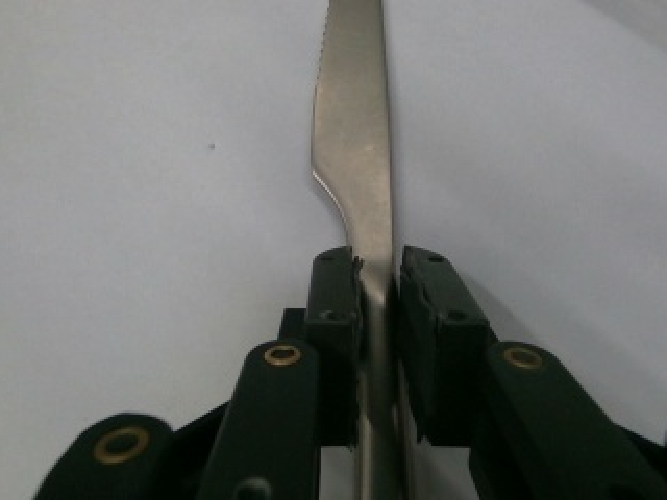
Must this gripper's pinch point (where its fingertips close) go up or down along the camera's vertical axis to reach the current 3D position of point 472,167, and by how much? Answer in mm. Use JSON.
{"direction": "up", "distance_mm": 30}

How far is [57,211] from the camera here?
12.0cm

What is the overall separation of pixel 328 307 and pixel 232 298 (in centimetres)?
4.3

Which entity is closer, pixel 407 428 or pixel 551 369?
pixel 551 369

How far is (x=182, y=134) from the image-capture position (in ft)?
0.41

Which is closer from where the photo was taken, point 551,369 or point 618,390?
point 551,369

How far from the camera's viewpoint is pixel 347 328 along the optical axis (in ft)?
0.24

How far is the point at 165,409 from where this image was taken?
0.11 meters

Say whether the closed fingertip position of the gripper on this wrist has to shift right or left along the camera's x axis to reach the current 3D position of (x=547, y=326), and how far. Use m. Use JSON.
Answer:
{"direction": "right", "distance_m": 0.043}

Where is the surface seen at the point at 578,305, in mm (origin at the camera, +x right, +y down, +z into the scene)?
(59, 13, 109)

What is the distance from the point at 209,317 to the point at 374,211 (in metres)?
0.05

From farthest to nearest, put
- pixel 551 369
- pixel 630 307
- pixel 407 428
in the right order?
pixel 630 307, pixel 407 428, pixel 551 369

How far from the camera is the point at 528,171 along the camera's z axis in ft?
0.39

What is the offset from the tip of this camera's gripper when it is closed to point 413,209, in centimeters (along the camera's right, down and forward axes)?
(1.2, -1.9, 0.1)

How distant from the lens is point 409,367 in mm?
84

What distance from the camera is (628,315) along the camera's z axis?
108 mm

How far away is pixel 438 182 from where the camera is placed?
0.12 metres

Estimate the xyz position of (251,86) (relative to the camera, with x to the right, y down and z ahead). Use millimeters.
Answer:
(-23, -46, 127)

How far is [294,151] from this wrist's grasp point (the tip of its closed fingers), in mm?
41

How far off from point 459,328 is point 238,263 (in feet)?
0.20

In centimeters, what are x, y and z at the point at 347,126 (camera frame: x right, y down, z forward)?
(0.3, -2.8, 10.1)

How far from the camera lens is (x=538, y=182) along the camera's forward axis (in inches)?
4.60

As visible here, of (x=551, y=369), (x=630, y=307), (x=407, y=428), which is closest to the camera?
(x=551, y=369)

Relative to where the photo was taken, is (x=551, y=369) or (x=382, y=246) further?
(x=382, y=246)

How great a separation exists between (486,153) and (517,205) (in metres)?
0.02

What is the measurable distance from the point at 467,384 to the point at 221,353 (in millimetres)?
60

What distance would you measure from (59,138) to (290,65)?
0.224ft
